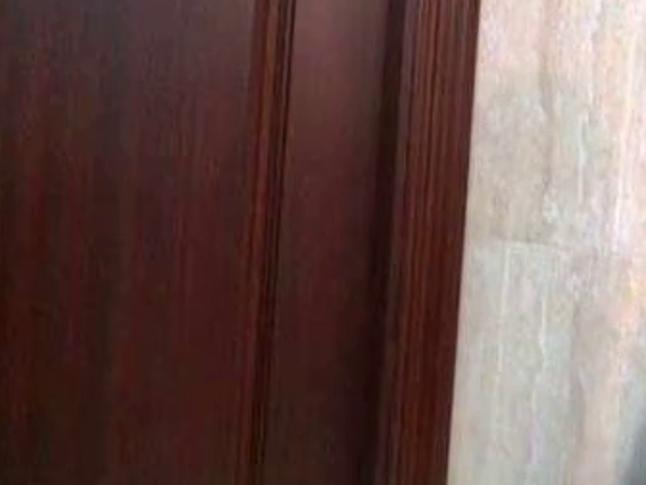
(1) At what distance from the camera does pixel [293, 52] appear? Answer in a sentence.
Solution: Pixel [293, 52] appears at a camera distance of 753 millimeters.
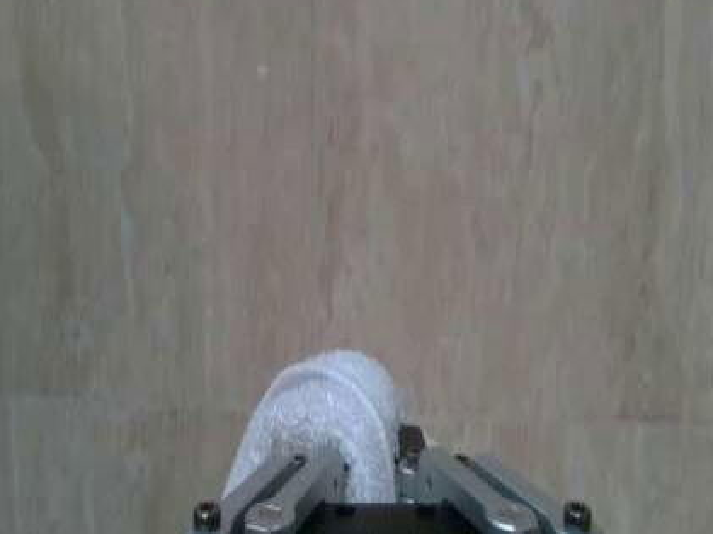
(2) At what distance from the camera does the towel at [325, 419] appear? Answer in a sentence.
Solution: The towel at [325, 419] appears at a camera distance of 171 millimeters.
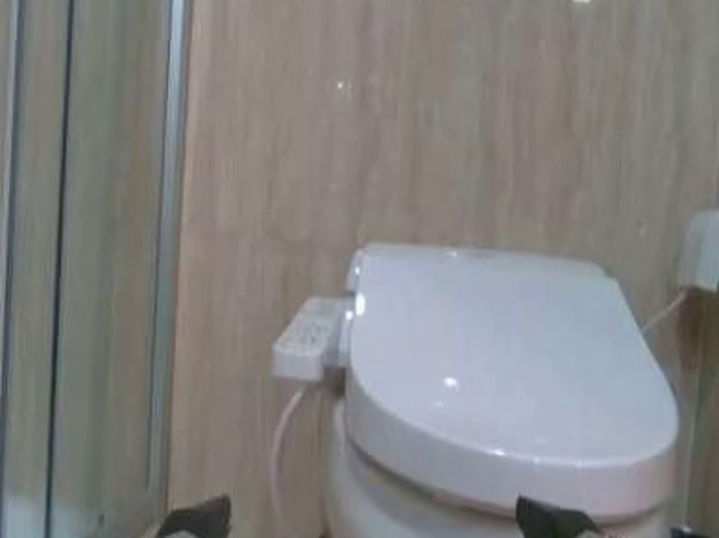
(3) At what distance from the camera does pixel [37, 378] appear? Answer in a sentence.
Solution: Pixel [37, 378] appears at a camera distance of 815 millimeters.
